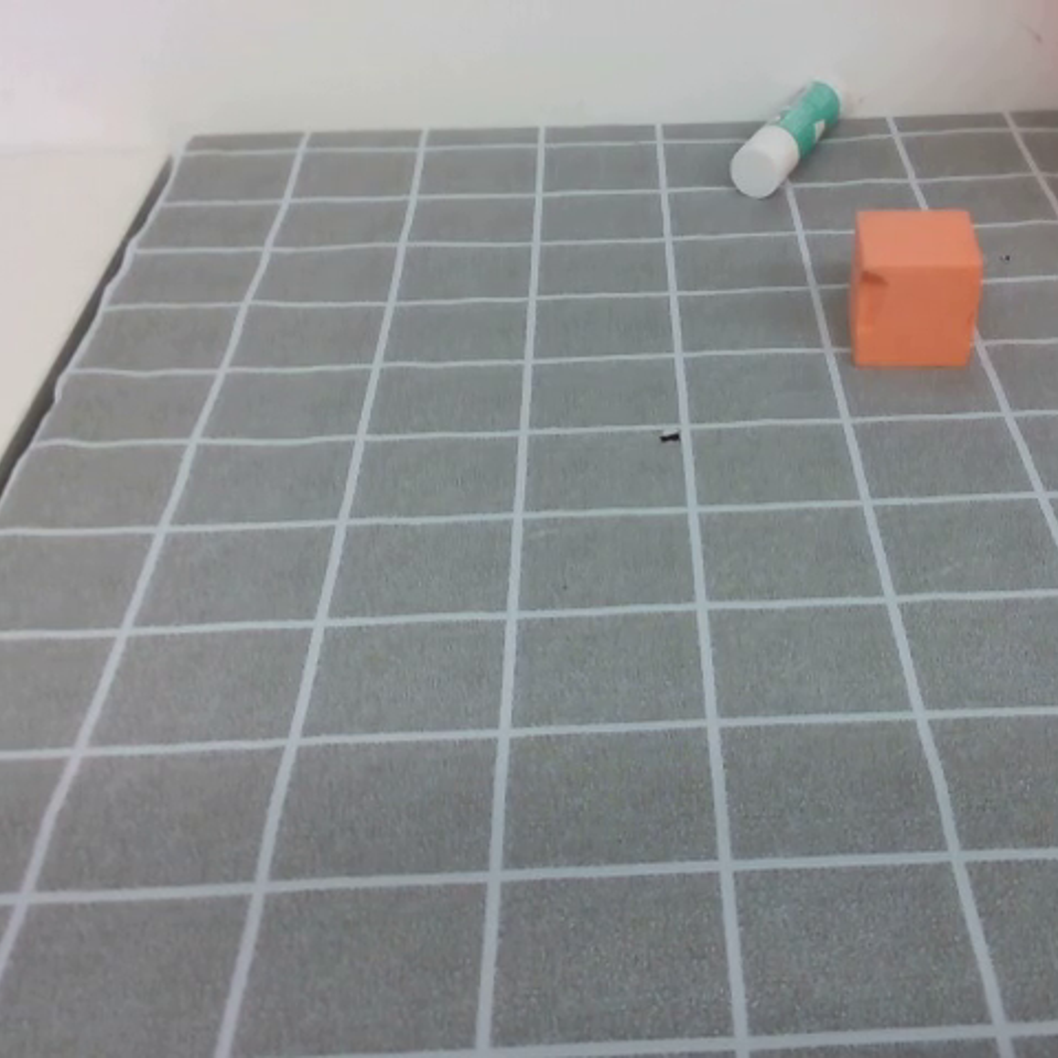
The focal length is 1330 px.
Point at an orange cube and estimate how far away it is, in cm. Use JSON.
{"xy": [918, 263], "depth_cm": 37.0}
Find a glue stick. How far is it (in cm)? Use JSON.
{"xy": [781, 144], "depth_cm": 47.6}
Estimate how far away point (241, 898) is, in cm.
25.4
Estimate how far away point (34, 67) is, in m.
0.506
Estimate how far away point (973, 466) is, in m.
0.353
